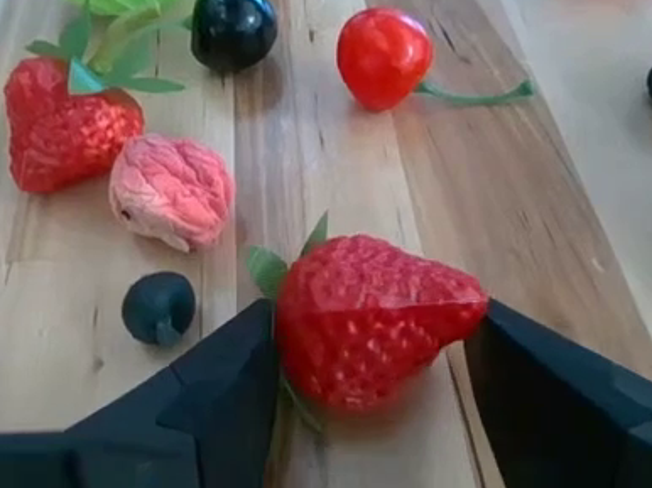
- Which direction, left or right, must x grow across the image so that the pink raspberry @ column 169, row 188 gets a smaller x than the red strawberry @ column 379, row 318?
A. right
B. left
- A
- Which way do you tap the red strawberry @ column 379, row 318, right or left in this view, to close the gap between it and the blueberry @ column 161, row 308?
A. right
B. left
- B
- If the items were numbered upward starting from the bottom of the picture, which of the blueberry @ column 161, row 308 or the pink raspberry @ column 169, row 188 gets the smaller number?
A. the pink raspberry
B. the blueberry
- B
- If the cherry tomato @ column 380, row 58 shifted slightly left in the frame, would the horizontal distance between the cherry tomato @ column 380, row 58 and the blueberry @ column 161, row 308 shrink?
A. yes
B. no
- A
